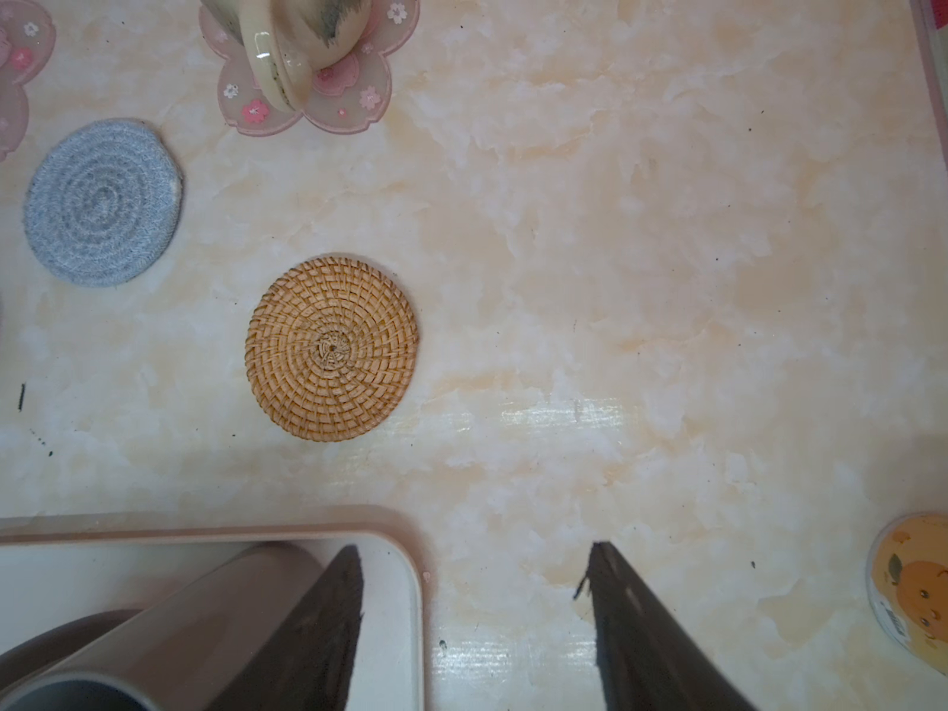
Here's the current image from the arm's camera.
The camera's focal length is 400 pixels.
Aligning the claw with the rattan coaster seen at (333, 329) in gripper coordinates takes 8.5 cm to the left and 2.0 cm down.
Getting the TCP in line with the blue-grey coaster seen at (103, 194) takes 24.2 cm to the left and 4.8 cm up.
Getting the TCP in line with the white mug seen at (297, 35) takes 9.5 cm to the left and 12.8 cm up.
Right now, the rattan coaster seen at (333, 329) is 18.6 cm from the gripper tips.
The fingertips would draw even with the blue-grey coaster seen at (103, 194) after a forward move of 21.7 cm.
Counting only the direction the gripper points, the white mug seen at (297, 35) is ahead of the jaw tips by 20.7 cm.
